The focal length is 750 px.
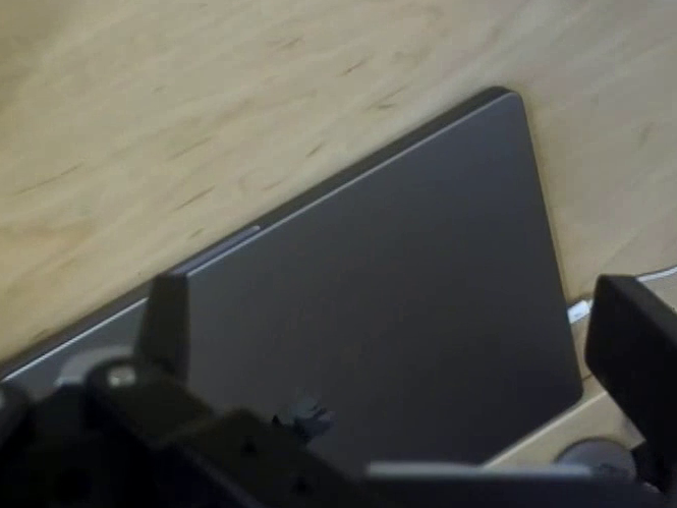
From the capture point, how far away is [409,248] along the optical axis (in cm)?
42.4

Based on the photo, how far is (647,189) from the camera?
0.51 metres

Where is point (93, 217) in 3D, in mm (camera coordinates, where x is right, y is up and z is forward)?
(-117, 17, 344)

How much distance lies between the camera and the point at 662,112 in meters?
0.48

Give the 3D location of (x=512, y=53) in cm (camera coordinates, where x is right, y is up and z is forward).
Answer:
(9.2, 10.8, 41.1)

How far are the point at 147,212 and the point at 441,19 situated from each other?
0.18 metres

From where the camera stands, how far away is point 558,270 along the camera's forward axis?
0.48m

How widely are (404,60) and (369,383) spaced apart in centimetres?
19.1

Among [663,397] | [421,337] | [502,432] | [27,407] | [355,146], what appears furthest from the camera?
[502,432]

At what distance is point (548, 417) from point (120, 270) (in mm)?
326

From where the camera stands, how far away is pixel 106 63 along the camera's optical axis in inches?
12.34

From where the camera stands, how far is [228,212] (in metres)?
0.38

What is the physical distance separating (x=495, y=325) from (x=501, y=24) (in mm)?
184

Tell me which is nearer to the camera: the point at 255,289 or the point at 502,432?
the point at 255,289

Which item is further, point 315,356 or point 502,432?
point 502,432

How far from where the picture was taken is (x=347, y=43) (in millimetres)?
363

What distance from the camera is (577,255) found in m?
0.51

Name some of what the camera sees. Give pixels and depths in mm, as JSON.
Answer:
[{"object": "front-edge notch", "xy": [237, 239], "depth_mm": 377}, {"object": "lid", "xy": [464, 257], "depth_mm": 445}]
